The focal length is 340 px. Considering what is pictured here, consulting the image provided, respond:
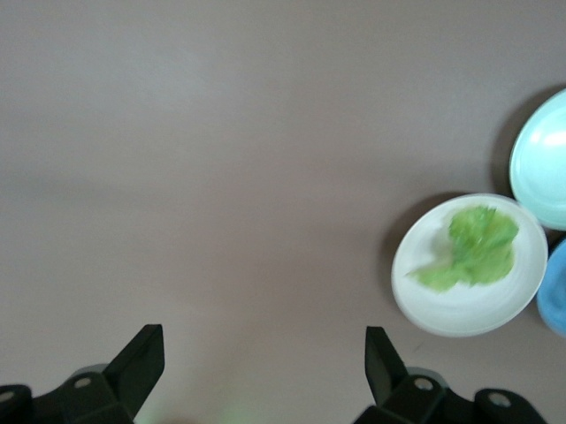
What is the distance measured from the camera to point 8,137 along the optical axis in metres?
0.489

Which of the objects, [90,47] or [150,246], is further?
[150,246]

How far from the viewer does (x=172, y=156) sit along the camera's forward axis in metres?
0.494

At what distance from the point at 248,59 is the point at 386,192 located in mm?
269

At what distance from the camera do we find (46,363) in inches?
23.53

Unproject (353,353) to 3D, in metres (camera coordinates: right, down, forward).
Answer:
(0.115, 0.236, 0.584)

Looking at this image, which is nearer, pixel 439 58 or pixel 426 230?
pixel 439 58

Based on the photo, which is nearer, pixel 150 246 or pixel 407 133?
pixel 407 133

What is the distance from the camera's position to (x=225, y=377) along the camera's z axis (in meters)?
0.602

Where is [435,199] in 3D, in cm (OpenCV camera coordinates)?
(22.2, -2.5, 50.7)

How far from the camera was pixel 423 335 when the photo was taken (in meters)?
0.573

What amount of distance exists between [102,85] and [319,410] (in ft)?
2.093

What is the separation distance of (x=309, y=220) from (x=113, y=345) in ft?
1.324

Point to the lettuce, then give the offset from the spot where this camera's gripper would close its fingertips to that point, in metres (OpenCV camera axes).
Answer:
(474, 246), offset (0.295, -0.015, 0.349)

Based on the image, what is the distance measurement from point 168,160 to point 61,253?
236mm

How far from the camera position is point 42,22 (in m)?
0.447

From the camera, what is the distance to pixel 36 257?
21.30 inches

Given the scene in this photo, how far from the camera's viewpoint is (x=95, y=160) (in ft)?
1.631
